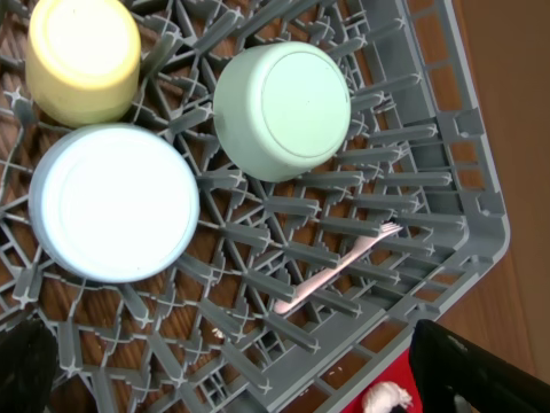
Q: What is the depth gap between the gripper fingertips and the yellow cup at (83, 57), along the approach direction only?
A: approximately 16.0 cm
Q: Along the gripper's forward direction, how far do the fingertips have left to the white fork at (313, 283)?
A: approximately 23.3 cm
Q: For the yellow cup at (83, 57), what's the left/right correction for the gripper?
A: left: 8.7 cm
